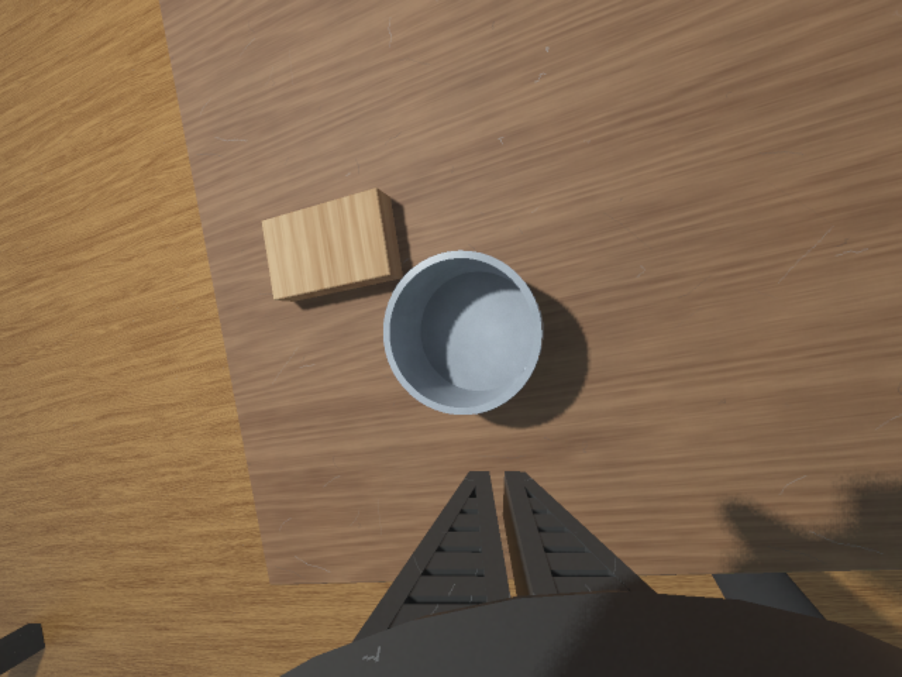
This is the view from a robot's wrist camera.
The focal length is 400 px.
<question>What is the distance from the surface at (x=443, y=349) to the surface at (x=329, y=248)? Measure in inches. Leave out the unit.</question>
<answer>4.7</answer>
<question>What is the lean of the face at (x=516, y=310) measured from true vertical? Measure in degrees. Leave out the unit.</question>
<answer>90</answer>
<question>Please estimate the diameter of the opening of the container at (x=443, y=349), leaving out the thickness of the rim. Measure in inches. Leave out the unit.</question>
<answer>3.7</answer>
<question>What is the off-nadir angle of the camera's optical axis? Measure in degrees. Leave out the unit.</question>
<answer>17</answer>
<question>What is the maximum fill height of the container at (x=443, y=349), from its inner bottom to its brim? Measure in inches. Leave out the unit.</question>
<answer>2.1</answer>
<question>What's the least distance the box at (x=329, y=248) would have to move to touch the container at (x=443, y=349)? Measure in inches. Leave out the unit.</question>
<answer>1.0</answer>
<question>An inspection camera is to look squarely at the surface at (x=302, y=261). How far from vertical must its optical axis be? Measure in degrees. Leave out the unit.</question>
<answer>0</answer>
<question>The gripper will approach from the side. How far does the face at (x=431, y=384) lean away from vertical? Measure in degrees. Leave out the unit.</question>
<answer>2</answer>
